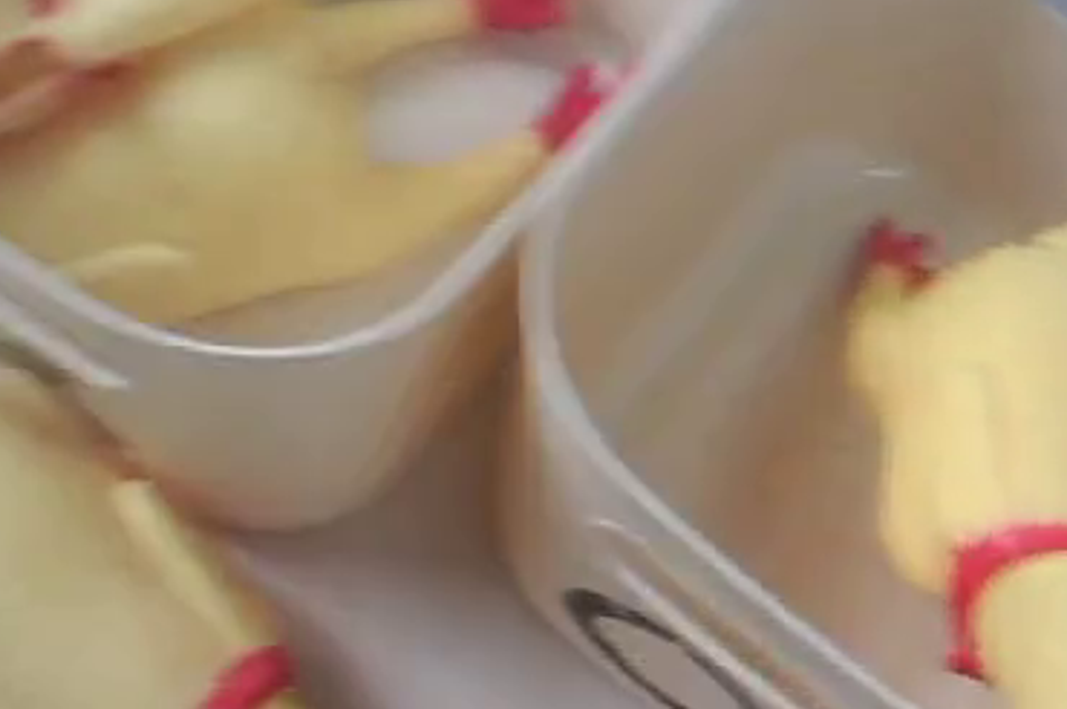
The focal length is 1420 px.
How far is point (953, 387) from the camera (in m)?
0.350
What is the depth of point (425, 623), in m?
0.410
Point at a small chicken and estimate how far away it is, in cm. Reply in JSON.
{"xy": [209, 180], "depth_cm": 36.7}
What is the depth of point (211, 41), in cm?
36.1
